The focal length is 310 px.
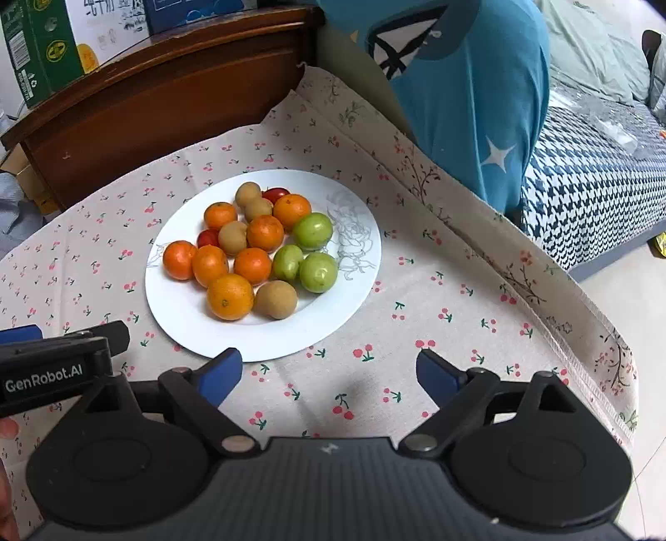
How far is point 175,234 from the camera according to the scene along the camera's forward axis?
0.27 metres

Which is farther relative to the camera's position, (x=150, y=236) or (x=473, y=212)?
(x=150, y=236)

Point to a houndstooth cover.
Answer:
(590, 178)

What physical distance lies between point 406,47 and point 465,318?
214 mm

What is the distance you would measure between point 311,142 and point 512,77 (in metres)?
0.26

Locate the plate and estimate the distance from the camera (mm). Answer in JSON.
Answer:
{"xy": [182, 308], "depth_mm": 227}

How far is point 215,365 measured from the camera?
0.353ft

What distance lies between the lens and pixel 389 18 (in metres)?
0.18

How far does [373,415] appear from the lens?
7.25 inches

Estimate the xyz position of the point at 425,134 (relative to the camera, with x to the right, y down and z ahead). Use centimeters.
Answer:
(7.1, -10.8, 20.5)

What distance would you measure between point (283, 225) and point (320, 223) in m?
0.04

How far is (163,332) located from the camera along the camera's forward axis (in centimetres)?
22.5

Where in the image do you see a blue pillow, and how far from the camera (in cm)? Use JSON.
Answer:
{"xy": [465, 83], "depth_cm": 14.9}

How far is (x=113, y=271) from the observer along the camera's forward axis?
26.3 cm

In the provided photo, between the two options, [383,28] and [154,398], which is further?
[383,28]

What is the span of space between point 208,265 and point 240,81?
0.948 ft

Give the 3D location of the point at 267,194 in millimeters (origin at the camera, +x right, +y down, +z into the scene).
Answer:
(-58, -80, 281)

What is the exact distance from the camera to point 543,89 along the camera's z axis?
0.14m

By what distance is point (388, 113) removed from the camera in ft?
0.80

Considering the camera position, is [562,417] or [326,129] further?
[326,129]
